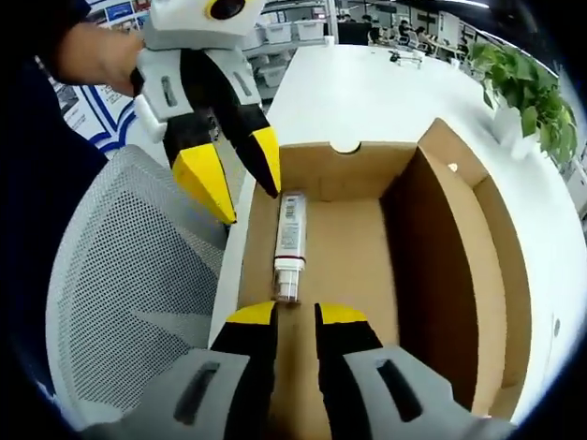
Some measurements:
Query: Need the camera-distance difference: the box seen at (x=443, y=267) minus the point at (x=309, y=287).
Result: roughly -2.7 inches
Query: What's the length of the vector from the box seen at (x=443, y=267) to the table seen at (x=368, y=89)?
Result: roughly 19.7 inches
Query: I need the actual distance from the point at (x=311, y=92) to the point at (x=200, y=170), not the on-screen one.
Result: roughly 18.6 inches
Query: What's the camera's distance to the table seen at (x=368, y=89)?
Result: roughly 16.6 inches
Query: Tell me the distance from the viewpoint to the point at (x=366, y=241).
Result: roughly 8.1 inches
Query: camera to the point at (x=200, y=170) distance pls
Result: roughly 3.5 inches
